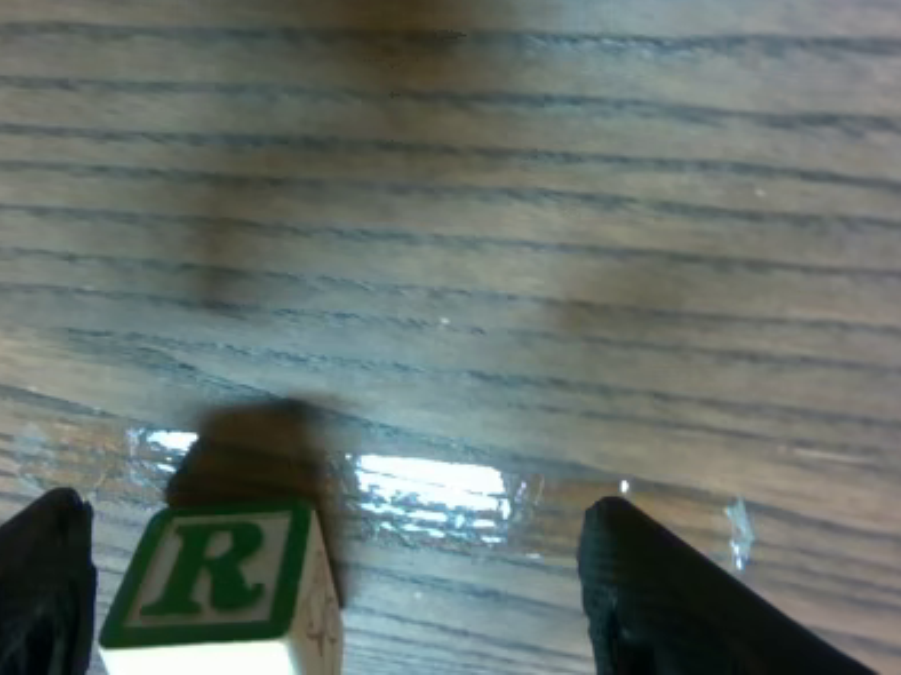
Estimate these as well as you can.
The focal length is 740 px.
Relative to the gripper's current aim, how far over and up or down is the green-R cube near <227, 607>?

Left 1.8 centimeters, down 1.6 centimeters

